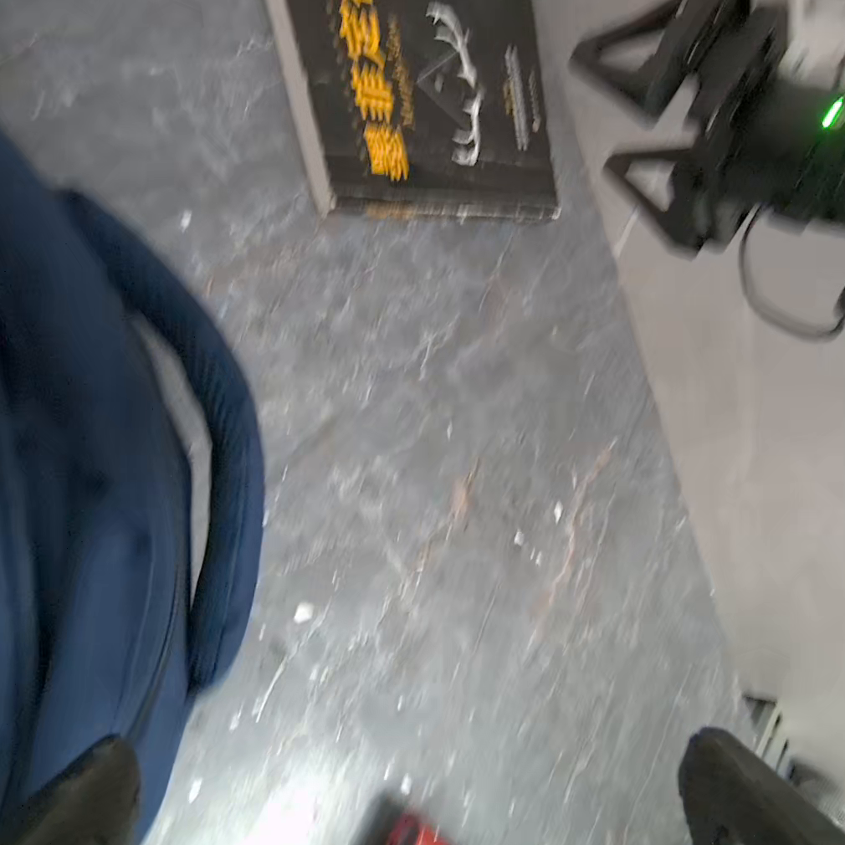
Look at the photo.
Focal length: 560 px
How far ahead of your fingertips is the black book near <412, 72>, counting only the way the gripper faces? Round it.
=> 0.34 m.
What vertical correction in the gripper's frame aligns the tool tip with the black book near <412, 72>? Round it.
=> 0.13 m up.
